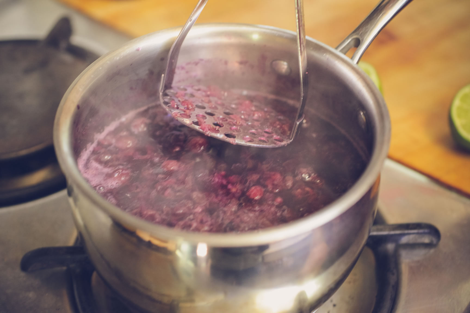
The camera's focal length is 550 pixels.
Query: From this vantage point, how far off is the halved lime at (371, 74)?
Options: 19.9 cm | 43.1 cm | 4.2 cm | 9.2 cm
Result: 43.1 cm
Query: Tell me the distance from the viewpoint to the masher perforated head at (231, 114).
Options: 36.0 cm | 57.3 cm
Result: 36.0 cm
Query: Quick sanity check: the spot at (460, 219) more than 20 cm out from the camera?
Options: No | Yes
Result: Yes
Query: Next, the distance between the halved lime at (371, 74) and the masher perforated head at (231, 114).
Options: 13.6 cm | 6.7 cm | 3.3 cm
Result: 13.6 cm
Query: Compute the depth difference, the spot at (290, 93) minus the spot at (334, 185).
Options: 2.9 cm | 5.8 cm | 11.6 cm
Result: 5.8 cm
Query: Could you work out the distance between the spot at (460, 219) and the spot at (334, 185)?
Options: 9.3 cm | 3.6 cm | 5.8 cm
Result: 9.3 cm
